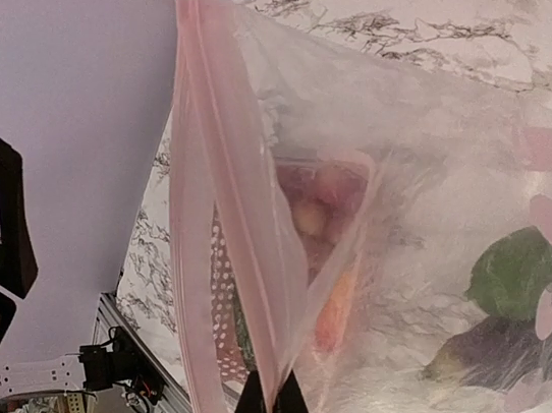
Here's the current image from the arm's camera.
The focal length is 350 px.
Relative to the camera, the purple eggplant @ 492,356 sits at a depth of 26 cm.
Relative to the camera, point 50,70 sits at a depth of 54 cm.
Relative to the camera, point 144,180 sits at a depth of 73 cm.
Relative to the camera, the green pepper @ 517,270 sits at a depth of 26 cm.
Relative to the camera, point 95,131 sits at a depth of 65 cm.
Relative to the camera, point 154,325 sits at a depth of 61 cm.
